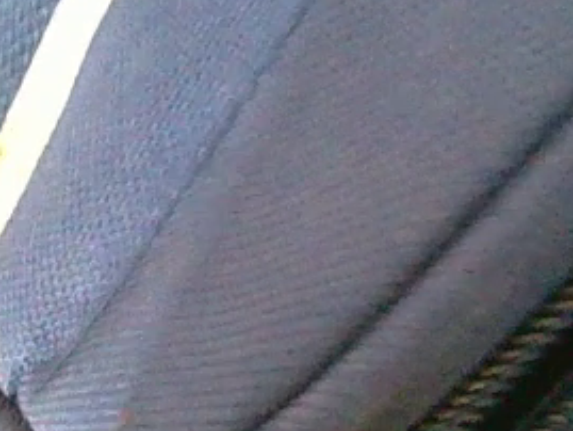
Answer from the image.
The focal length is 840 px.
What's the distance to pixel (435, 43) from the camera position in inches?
2.9 in.
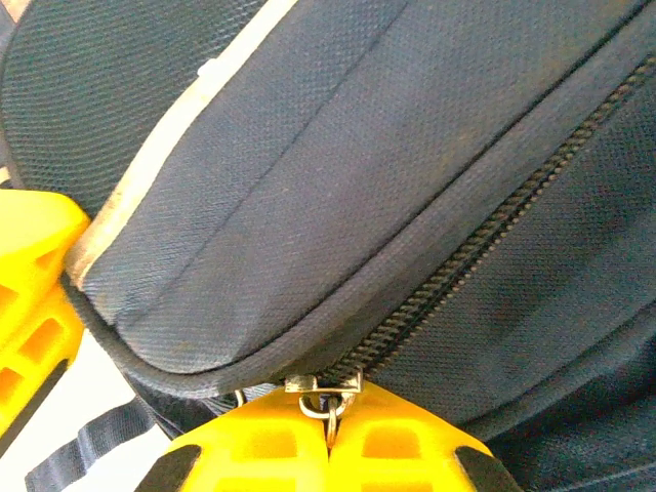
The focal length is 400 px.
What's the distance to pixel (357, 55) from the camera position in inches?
3.1 in.
